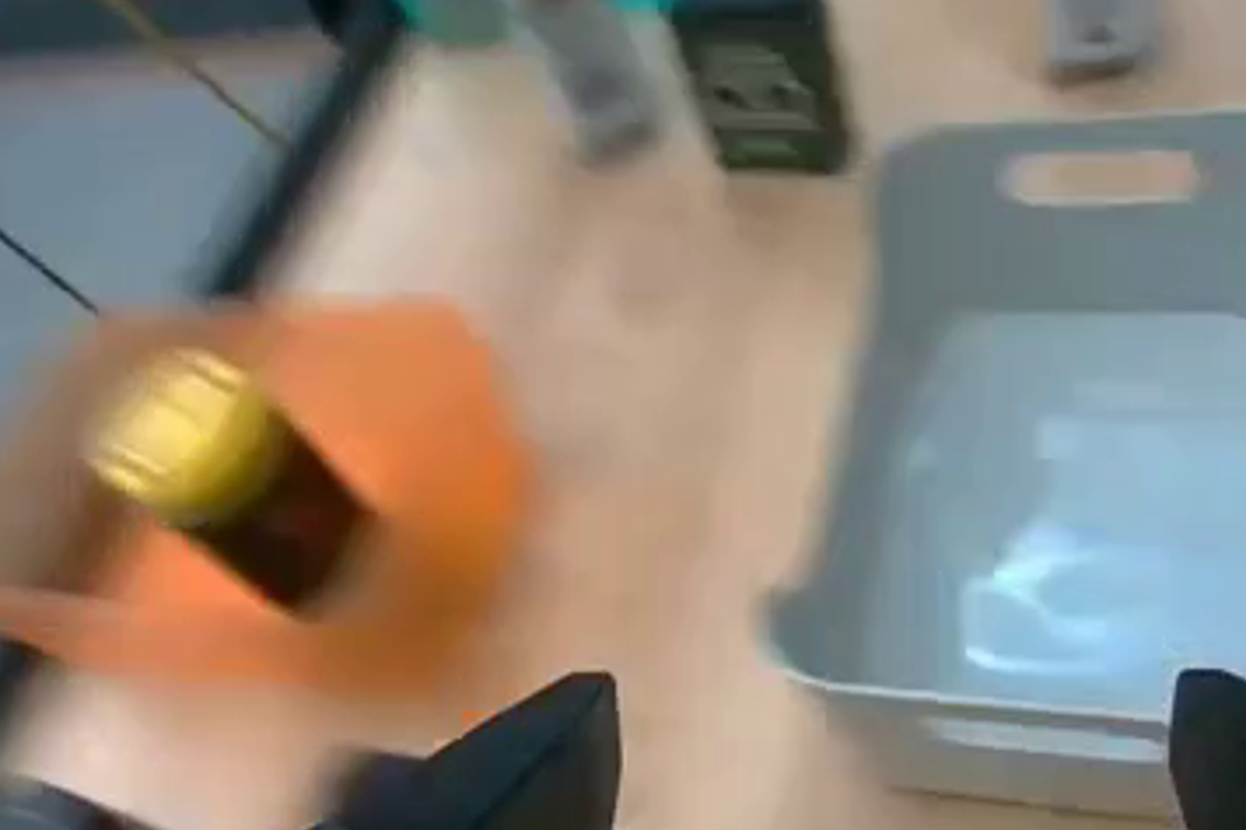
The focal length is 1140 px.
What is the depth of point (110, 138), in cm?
234.8
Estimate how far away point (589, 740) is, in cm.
9.8
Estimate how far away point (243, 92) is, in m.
2.312
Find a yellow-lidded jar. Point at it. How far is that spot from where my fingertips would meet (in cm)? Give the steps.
Where the fingertips would meet: pixel (884, 738), depth ≈ 11.0 cm
Yellow-lidded jar: pixel (197, 453), depth ≈ 30.9 cm
Forward = object depth - fingertip depth = 30.9 - 11.0 = 19.9 cm
Right of the fingertips ≈ -16.9 cm
Down from the fingertips ≈ -4.3 cm
Total distance = √(forward² + right² + down²) = √(19.9² + (-16.9)² + (-4.3)²) = 26.5 cm
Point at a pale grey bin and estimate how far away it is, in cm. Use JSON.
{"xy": [1107, 513], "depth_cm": 35.6}
